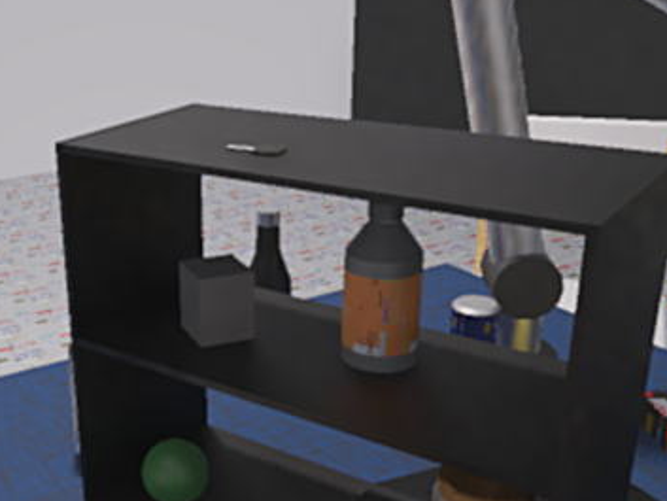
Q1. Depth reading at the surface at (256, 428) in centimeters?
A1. The camera is 113.1 centimeters from the surface at (256, 428).

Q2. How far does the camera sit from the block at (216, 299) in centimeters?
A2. 86.8 centimeters or so.

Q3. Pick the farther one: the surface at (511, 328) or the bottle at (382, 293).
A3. The surface at (511, 328) is the farther one.

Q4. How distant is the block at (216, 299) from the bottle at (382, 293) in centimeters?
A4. My estimate is 15.3 centimeters.

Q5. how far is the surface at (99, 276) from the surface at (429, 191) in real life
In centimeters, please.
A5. ~36.2 centimeters

